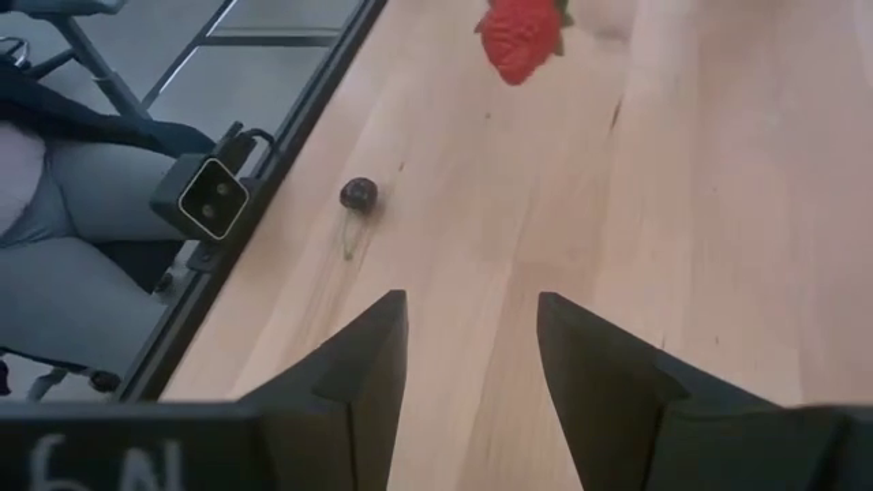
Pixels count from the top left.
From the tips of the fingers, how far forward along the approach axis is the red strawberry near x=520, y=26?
96mm.
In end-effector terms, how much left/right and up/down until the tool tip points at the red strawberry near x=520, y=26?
Right: 24mm, up: 76mm.
